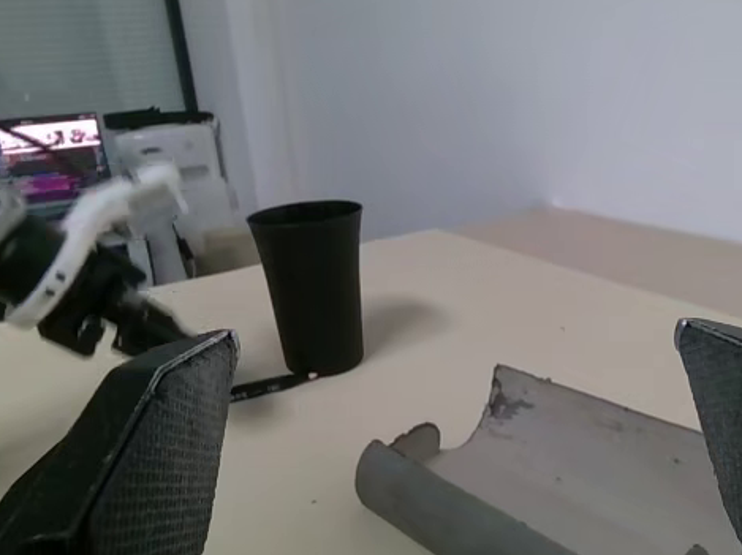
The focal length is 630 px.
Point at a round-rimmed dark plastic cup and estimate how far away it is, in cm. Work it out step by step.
Pixel: (296, 277)
Endpoints: (270, 289), (360, 288)
Size in pixels = √((360 - 270)² + (289 - 288)²) = 90 px
Actual size ≈ 6.4 cm
Depth = focal length · actual size / size in pixels = 630 · 6.4 / 90 = 44.8 cm
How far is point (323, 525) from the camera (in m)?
0.293
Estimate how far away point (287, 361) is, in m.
0.455
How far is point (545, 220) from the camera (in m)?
0.829
